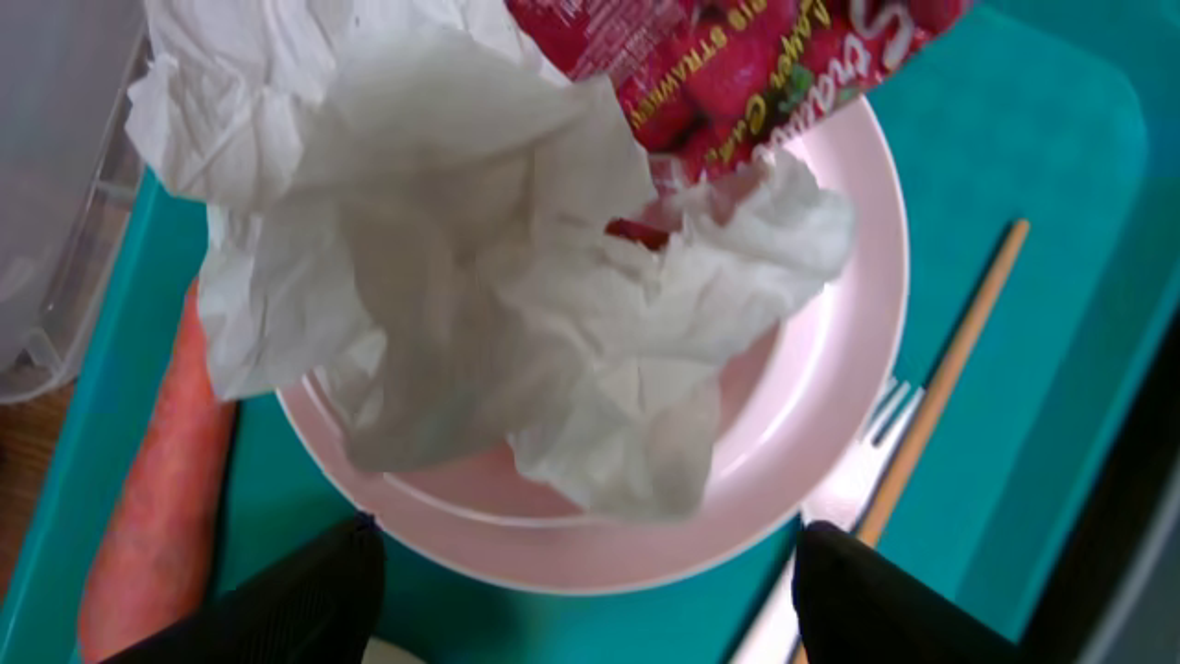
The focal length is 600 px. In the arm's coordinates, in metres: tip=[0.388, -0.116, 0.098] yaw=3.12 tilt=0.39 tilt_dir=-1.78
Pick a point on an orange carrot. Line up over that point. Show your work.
Orange carrot: at (157, 498)
Spot straight below the gripper: (577, 492)
Error right in the image ≈ -0.116 m
Error up in the image ≈ -0.020 m
Image right, in the arm's axes = (cos(yaw), sin(yaw)) = (cos(3.12), sin(3.12)) = (-1.000, 0.022)
Image up, in the arm's axes = (-sin(yaw), cos(yaw)) = (-0.022, -1.000)
Move = error right * image right + error up * image up = -0.116 * (-1.000, 0.022) + (-0.020) * (-0.022, -1.000) = (0.116, 0.017) m
Target = tip + move = (0.388, -0.116) + (0.116, 0.017) = (0.504, -0.099) m
Length of the move = sqrt(0.116^2 + 0.017^2) = 0.117 m
Already lined up (within 0.02 m)? 0.117 >= 0.02, so no
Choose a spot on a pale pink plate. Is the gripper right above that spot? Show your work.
Pale pink plate: at (812, 369)
Spot straight below the gripper: (577, 492)
Error right in the image ≈ 0.074 m
Error up in the image ≈ 0.018 m
Image right, in the arm's axes = (cos(yaw), sin(yaw)) = (cos(3.12), sin(3.12)) = (-1.000, 0.022)
Image up, in the arm's axes = (-sin(yaw), cos(yaw)) = (-0.022, -1.000)
Move = error right * image right + error up * image up = 0.074 * (-1.000, 0.022) + 0.018 * (-0.022, -1.000) = (-0.074, -0.016) m
Target = tip + move = (0.388, -0.116) + (-0.074, -0.016) = (0.314, -0.132) m
Length of the move = sqrt((-0.074)^2 + (-0.016)^2) = 0.076 m
Lined up (within 0.02 m)? 0.076 >= 0.02, so no
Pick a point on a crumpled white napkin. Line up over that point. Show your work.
Crumpled white napkin: at (498, 314)
Spot straight below the gripper: (577, 492)
Error right in the image ≈ -0.015 m
Error up in the image ≈ 0.037 m
Image right, in the arm's axes = (cos(yaw), sin(yaw)) = (cos(3.12), sin(3.12)) = (-1.000, 0.022)
Image up, in the arm's axes = (-sin(yaw), cos(yaw)) = (-0.022, -1.000)
Move = error right * image right + error up * image up = -0.015 * (-1.000, 0.022) + 0.037 * (-0.022, -1.000) = (0.014, -0.037) m
Target = tip + move = (0.388, -0.116) + (0.014, -0.037) = (0.402, -0.153) m
Length of the move = sqrt(0.014^2 + (-0.037)^2) = 0.040 m
Already lined up (within 0.02 m)? 0.040 >= 0.02, so no
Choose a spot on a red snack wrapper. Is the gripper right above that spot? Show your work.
Red snack wrapper: at (738, 63)
Spot straight below the gripper: (577, 492)
Error right in the image ≈ 0.030 m
Error up in the image ≈ 0.086 m
Image right, in the arm's axes = (cos(yaw), sin(yaw)) = (cos(3.12), sin(3.12)) = (-1.000, 0.022)
Image up, in the arm's axes = (-sin(yaw), cos(yaw)) = (-0.022, -1.000)
Move = error right * image right + error up * image up = 0.030 * (-1.000, 0.022) + 0.086 * (-0.022, -1.000) = (-0.032, -0.085) m
Target = tip + move = (0.388, -0.116) + (-0.032, -0.085) = (0.356, -0.201) m
Length of the move = sqrt((-0.032)^2 + (-0.085)^2) = 0.091 m
Lined up (within 0.02 m)? 0.091 >= 0.02, so no
